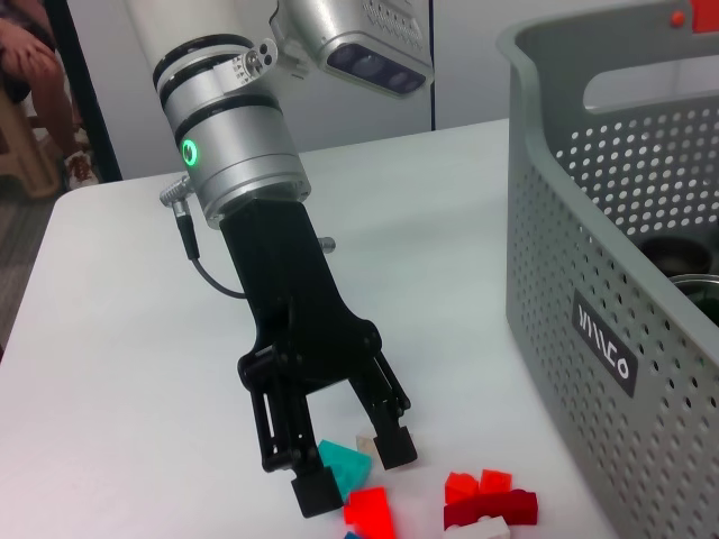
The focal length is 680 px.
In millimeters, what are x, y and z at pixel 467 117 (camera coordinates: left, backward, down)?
(-132, -885, -202)

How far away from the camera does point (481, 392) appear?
0.427 meters

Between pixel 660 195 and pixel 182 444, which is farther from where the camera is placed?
pixel 660 195

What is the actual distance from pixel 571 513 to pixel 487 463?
5.1 centimetres

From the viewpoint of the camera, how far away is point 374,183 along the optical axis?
66.0 centimetres

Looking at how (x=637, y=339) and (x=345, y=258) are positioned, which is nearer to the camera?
(x=637, y=339)

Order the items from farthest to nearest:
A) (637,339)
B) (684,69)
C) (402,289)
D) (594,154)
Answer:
(684,69), (402,289), (594,154), (637,339)

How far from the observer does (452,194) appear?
24.77 inches

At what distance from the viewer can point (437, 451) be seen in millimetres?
393

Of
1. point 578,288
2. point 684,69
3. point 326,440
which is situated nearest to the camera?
point 578,288

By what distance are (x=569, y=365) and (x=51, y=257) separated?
0.457 meters

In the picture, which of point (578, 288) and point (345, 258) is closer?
point (578, 288)

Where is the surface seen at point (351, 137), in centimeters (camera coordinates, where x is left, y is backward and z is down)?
(1.9, -87.0, -17.3)

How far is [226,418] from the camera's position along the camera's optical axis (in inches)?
16.92

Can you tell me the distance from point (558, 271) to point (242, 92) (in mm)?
181

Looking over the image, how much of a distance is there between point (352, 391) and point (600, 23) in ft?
0.880

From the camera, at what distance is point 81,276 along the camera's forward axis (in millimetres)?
572

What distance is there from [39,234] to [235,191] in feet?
6.664

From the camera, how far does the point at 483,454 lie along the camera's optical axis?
389 millimetres

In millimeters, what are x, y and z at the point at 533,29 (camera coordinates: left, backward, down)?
(-94, -385, -137)

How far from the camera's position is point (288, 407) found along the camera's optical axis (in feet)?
1.014

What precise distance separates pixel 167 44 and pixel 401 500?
26.4cm

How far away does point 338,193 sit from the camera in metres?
0.649
